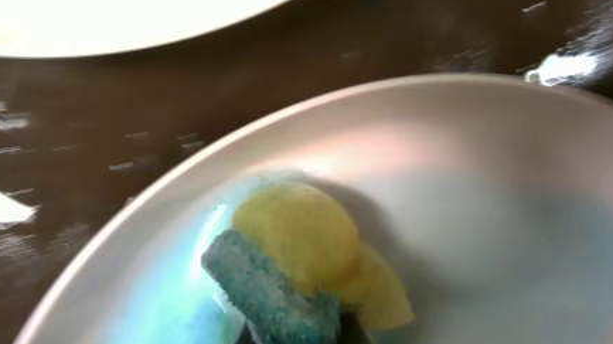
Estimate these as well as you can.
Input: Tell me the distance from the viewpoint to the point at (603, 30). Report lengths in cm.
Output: 11.6 cm.
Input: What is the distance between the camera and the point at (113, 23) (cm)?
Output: 9.4 cm.
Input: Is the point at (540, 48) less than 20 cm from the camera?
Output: Yes.
